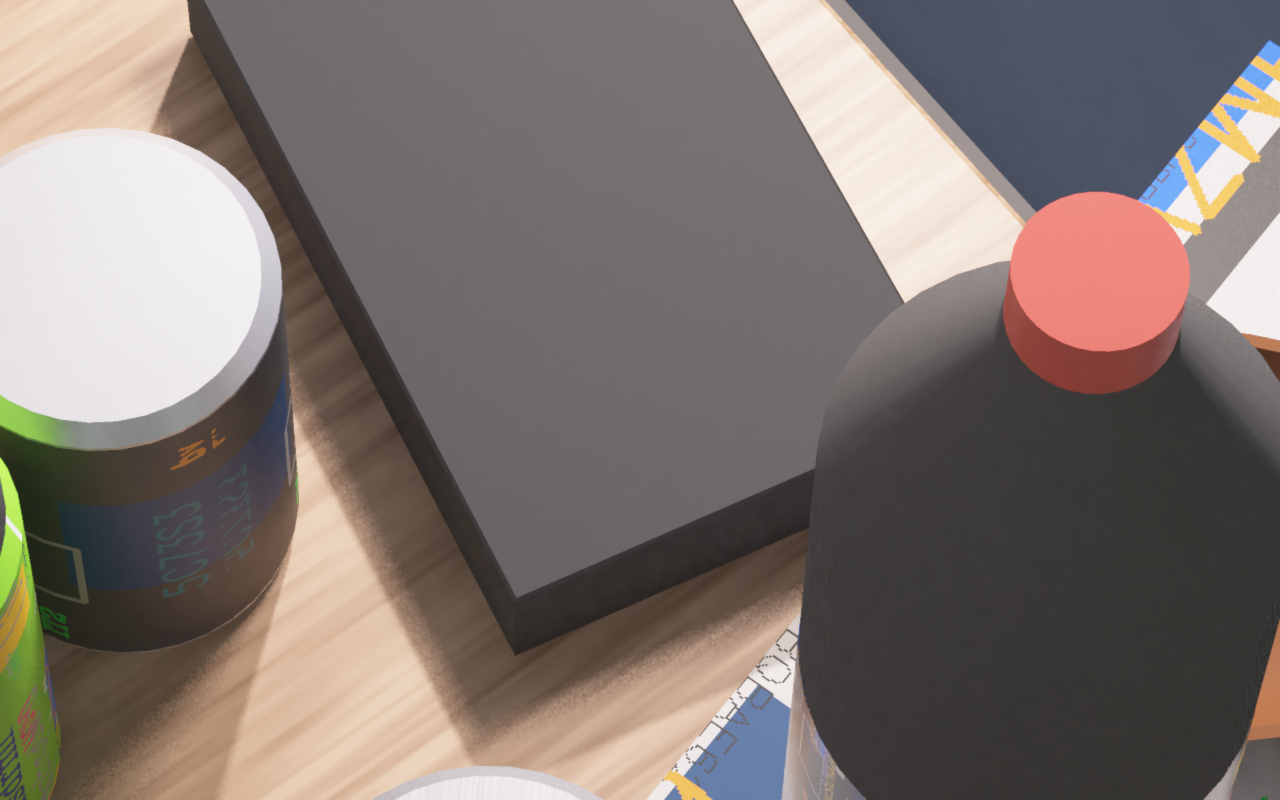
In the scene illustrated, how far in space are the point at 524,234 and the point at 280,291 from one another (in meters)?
0.106

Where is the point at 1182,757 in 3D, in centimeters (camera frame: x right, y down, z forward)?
(9.9, 6.5, 108.7)

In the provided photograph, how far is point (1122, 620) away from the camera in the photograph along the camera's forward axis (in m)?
1.037

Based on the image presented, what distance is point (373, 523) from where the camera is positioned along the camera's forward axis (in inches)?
51.83

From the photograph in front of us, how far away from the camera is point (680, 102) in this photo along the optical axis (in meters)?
1.331

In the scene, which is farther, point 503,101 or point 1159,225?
point 503,101

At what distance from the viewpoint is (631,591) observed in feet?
4.267

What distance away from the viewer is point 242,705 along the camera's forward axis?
4.254 ft

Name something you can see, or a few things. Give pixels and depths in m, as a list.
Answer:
- can (142, 388): 1.207 m

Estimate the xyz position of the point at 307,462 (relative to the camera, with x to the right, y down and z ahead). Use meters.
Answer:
(-0.074, 0.014, 1.323)

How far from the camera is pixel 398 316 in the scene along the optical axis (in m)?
1.306

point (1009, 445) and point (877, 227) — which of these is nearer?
point (1009, 445)

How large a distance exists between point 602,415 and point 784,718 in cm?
7.7

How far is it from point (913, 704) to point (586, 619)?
241mm

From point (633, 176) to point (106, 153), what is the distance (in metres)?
0.142

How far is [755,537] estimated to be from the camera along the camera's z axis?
1.307 m

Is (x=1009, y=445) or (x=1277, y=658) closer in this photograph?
(x=1009, y=445)

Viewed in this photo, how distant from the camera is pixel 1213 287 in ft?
4.414
